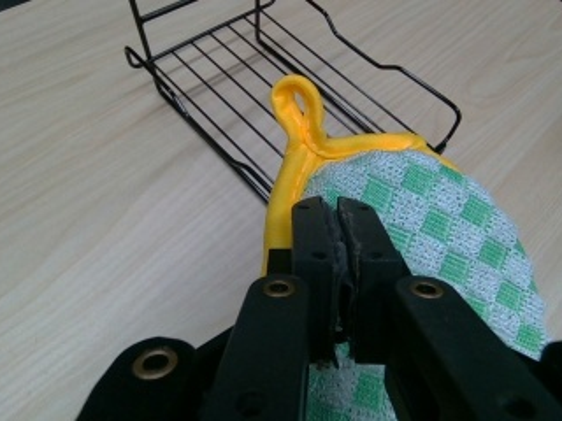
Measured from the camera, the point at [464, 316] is 63 mm away.
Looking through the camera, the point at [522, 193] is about 288 mm away.
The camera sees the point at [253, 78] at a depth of 330 mm.
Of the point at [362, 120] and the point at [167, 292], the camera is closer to the point at [167, 292].
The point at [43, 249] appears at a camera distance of 246 mm.
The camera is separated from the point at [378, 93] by 330 mm.
